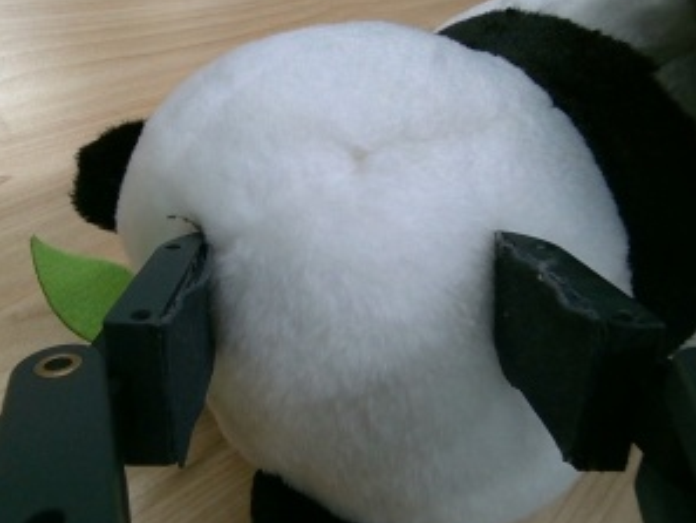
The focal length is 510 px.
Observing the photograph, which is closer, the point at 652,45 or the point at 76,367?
the point at 76,367

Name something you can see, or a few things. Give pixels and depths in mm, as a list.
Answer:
- green felt leaf [78, 284]: 166 mm

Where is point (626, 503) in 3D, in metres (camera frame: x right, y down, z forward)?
(0.102, 0.089, 0.196)

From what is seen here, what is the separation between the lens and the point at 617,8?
0.437 ft

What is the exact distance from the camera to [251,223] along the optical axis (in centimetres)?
9.5

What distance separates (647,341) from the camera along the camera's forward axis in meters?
0.070

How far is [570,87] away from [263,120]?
70 mm

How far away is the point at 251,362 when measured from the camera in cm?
9.4

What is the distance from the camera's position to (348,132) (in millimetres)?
98

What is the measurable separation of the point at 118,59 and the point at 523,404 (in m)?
0.242

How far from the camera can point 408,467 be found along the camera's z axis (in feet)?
0.312

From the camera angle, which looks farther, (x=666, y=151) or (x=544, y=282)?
(x=666, y=151)

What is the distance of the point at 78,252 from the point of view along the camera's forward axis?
0.573 ft

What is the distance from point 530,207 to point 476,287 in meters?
0.020

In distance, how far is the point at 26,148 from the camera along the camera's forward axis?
0.192 m

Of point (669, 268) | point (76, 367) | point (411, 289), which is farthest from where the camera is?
point (669, 268)

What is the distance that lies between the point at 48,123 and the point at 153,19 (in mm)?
104

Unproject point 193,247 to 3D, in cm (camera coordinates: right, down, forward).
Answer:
(-3.0, -0.3, 9.5)
